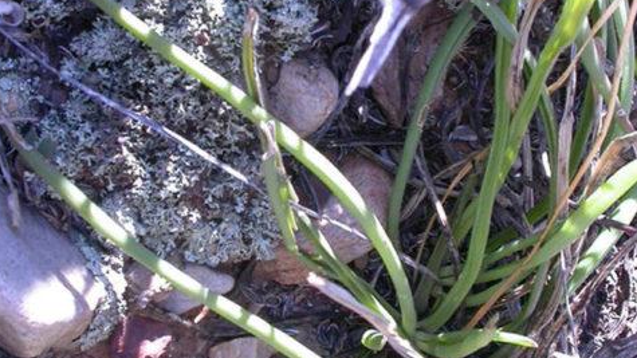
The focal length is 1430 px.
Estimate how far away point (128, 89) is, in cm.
53.4
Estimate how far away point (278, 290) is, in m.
0.566
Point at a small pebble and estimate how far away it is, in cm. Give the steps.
Position in the image: (303, 95)
Edges: (297, 132), (310, 61)
Size in the image = √((310 − 297)² + (132 − 61)²) = 72 px
Actual size ≈ 2.7 cm
Depth = focal length × actual size ÷ size in the image = 1430 × 2.7 ÷ 72 = 53.6 cm
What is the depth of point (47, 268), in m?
0.512
